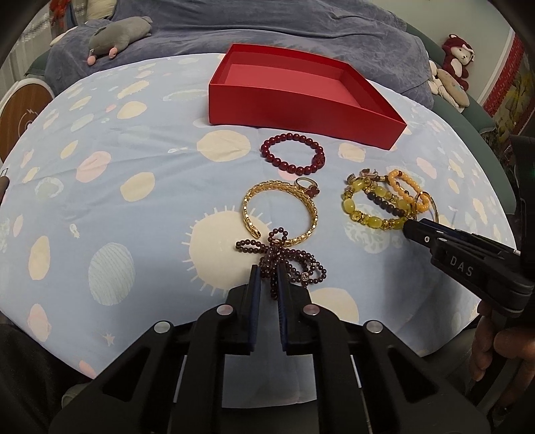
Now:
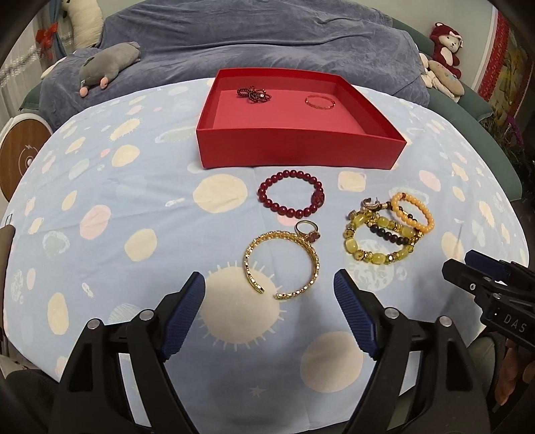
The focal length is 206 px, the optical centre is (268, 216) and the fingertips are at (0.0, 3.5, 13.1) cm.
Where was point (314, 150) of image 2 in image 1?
[318, 117]
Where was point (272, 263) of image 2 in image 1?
[270, 212]
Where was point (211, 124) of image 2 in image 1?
[223, 81]
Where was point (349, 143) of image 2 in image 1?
[352, 115]
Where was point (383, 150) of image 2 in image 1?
[384, 129]
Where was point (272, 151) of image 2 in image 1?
[278, 115]
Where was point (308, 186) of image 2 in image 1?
[310, 149]
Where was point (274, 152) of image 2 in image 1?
[280, 116]
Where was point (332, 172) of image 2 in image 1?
[333, 142]
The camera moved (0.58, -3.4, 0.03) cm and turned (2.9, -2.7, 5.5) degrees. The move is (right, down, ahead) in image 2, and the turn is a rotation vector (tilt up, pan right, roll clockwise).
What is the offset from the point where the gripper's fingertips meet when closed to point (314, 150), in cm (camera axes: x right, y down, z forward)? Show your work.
Same point in image 1: (318, 117)
Lens distortion: too large to triangulate
Depth ≈ 20.6 cm
Right of the camera ≈ 4.9 cm
Down from the camera ≈ -7.1 cm
From the fingertips = (right, down, depth) − fingertips = (4.9, -7.1, 20.6) − (0.0, 3.5, 13.1) = (4.9, -10.6, 7.5) cm
If I closed now, would that point be between the fingertips? no
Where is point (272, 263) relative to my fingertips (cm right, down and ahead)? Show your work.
Same point in image 1: (270, 212)
Lens distortion: small
With the camera's turn undone = (270, 212) rotated by (-2.9, 2.7, -5.5) degrees = (280, 222)
Shift in y = 222 − 263 = -41 px
Pixels from centre = 222 − 216 = 6 px
Depth = (focal length × move down − pixels from centre × move ahead) / shift = (206 × (-3.4) − 6 × 0.03) / (-41) = (-700.4 − 0.18) / (-41) = -700.58 / (-41) = 17.1 cm
Right of the camera = (x − centre x) × depth / focal length = (272 − 268) × 17.1 / 206 = 0.3 cm
Down from the camera = (y − centre y) × depth / focal length = (263 − 216) × 17.1 / 206 = 3.9 cm
From the fingertips = (right, down, depth) − fingertips = (0.3, 3.9, 17.1) − (0.0, 3.5, 13.1) = (0.3, 0.4, 4.0) cm
If I closed now, would that point be between the fingertips? no
